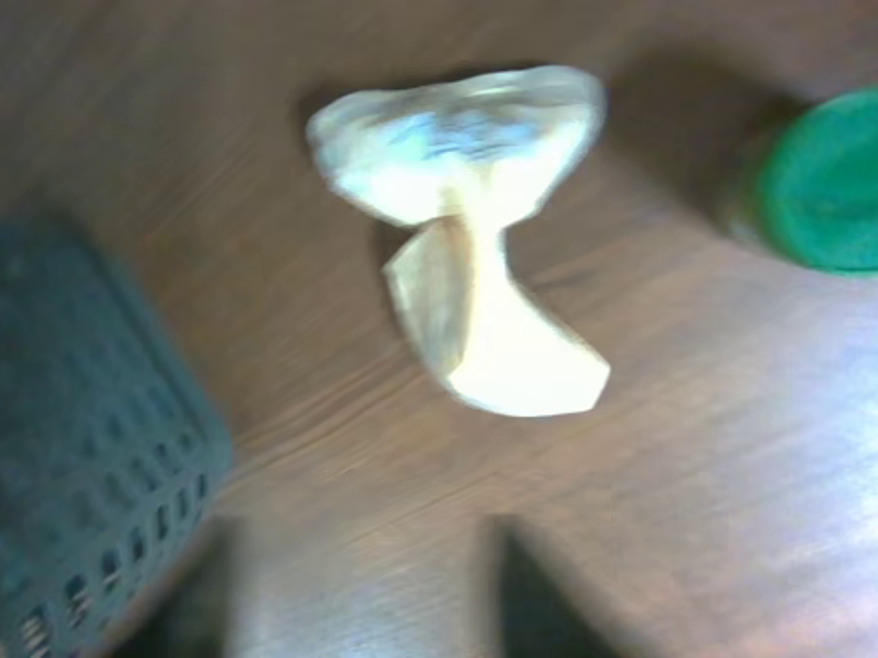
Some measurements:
Would you need to add to the green-lidded jar's x-coordinate to reach the centre's x?
no
If the gripper was sweeping rightward in the camera view to line up with the green-lidded jar and stopped now, which describes its error, overshot or stopped short?
stopped short
